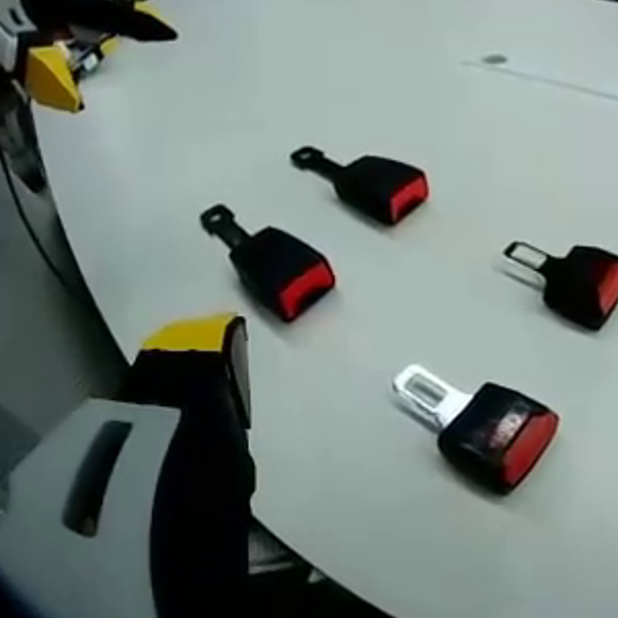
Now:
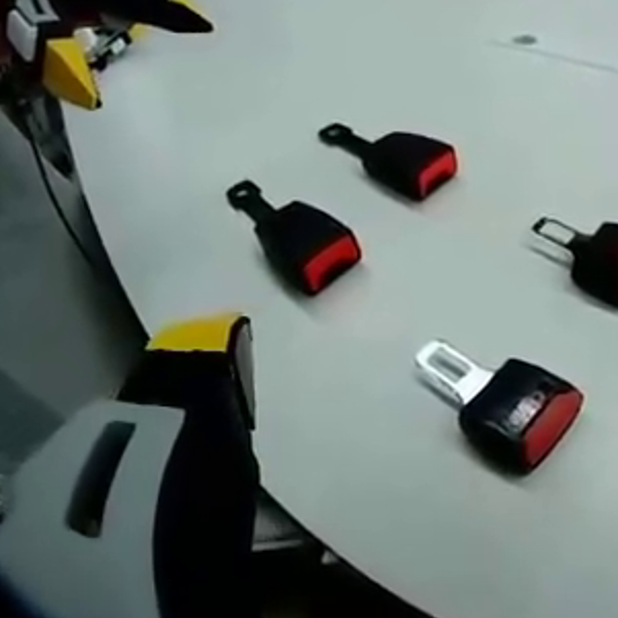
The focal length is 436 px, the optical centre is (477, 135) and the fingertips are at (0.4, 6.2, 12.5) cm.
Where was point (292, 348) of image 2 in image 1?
[271, 373]
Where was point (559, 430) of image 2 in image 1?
[536, 451]
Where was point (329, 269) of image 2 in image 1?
[304, 296]
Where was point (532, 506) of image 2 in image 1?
[513, 524]
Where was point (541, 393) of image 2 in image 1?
[517, 416]
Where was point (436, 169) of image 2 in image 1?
[407, 194]
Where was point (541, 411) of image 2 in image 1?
[518, 433]
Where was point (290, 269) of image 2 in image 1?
[266, 297]
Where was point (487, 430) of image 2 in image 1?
[466, 453]
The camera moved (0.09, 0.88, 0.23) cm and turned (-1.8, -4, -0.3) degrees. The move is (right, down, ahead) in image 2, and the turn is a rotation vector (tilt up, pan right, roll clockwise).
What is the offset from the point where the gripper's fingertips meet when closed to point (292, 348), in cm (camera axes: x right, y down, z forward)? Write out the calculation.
Match in image 1: (271, 373)
Lens distortion: too large to triangulate
Depth by eye: about 23.9 cm
Right of the camera: about -12.0 cm
Down from the camera: about 13.7 cm
From the fingertips = (right, down, depth) - fingertips = (-12.0, 13.7, 23.9) - (0.4, 6.2, 12.5) = (-12.4, 7.5, 11.4) cm
Is that point where the fingertips would close? no
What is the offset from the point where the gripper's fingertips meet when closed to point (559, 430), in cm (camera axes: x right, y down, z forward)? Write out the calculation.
Match in image 1: (536, 451)
Lens distortion: too large to triangulate
Depth by eye: about 17.9 cm
Right of the camera: about 4.1 cm
Down from the camera: about 14.8 cm
From the fingertips = (right, down, depth) - fingertips = (4.1, 14.8, 17.9) - (0.4, 6.2, 12.5) = (3.7, 8.6, 5.4) cm
Is that point where the fingertips would close? no
